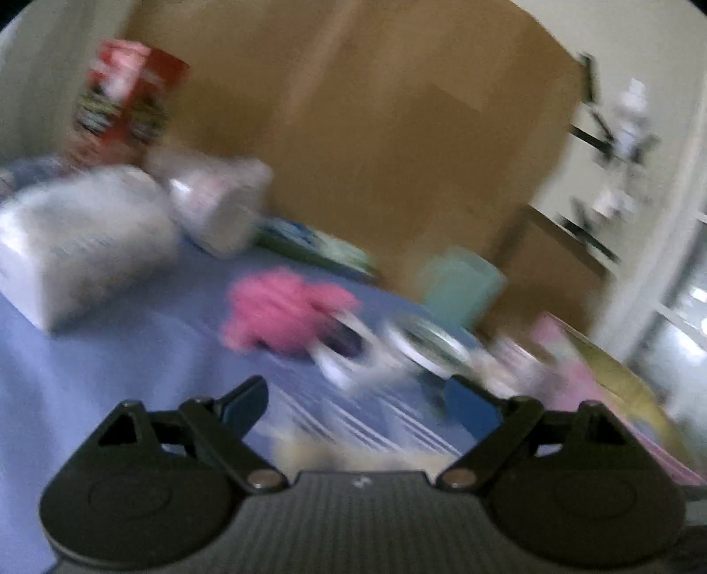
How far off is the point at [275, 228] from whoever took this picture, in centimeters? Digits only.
41.0
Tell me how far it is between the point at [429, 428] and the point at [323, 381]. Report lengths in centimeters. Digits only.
8.7
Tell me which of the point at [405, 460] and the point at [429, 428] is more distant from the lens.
point at [429, 428]
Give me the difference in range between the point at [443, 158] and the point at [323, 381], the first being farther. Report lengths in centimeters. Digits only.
22.7
